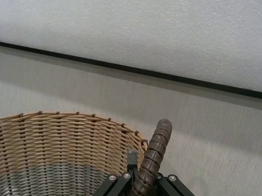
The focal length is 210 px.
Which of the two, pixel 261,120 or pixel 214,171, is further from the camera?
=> pixel 214,171
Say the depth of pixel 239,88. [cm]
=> 36.8
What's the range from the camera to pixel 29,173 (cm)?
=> 39.9
